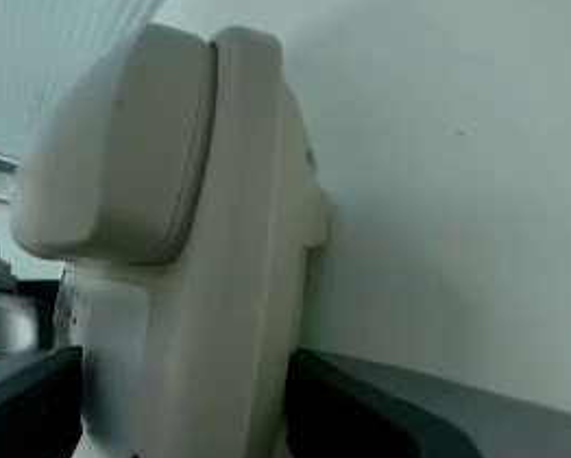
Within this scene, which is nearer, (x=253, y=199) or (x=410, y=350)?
(x=253, y=199)

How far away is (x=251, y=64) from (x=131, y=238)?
4.6cm

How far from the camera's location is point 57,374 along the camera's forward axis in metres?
0.065

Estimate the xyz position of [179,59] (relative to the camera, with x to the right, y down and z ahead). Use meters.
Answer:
(-0.021, -0.037, 0.063)

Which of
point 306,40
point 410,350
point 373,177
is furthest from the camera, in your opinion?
point 306,40

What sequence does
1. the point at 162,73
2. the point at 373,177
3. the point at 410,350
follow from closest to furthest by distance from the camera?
the point at 162,73
the point at 410,350
the point at 373,177

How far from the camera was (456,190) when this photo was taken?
3.86 inches

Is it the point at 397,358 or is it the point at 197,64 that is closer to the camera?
the point at 197,64

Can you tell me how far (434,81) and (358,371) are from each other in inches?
3.61

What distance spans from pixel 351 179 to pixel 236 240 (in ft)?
0.246

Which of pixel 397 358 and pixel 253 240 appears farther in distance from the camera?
pixel 397 358

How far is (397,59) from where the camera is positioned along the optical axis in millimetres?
117

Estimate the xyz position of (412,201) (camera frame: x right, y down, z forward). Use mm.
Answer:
(41, -8, 109)

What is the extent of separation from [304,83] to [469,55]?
7.9 cm

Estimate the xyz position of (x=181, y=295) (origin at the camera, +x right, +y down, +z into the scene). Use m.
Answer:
(-0.019, 0.013, 0.061)

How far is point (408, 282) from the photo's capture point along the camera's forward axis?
105 mm

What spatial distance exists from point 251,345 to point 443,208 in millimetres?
70

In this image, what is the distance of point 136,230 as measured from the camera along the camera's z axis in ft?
0.205

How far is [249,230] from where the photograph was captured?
6.6cm

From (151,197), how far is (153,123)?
0.015 meters

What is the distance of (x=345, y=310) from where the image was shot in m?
0.119

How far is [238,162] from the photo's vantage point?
6.3 cm

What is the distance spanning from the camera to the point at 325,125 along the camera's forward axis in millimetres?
142
